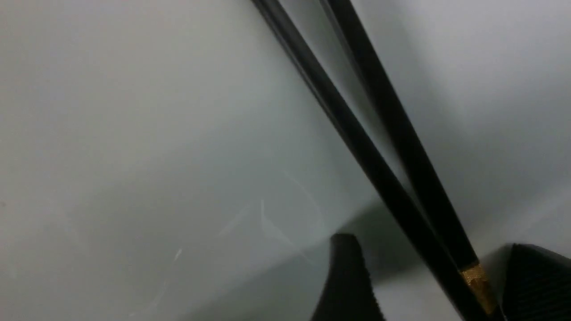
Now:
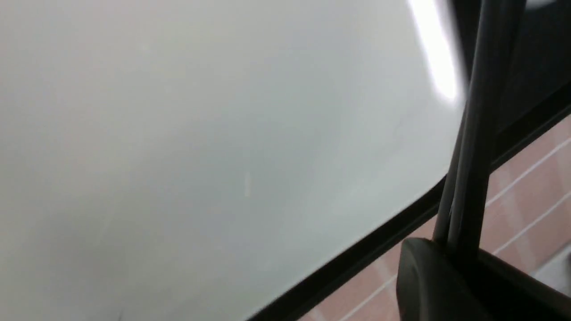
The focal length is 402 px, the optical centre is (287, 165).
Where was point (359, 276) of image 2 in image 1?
out of view
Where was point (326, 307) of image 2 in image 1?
out of view
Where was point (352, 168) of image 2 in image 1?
out of view
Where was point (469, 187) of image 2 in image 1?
on the gripper
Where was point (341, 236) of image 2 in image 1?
out of view
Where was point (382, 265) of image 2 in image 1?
out of view
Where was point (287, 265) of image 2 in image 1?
out of view
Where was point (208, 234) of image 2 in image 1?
out of view
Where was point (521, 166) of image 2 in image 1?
out of view
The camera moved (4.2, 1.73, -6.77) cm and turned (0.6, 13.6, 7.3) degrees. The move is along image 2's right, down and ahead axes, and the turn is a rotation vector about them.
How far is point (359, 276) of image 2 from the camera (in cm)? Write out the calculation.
Same point in image 1: out of view, so can't triangulate
Depth ~ 23.9 cm
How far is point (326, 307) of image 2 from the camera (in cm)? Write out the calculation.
Same point in image 1: out of view, so can't triangulate
Depth ~ 23.7 cm
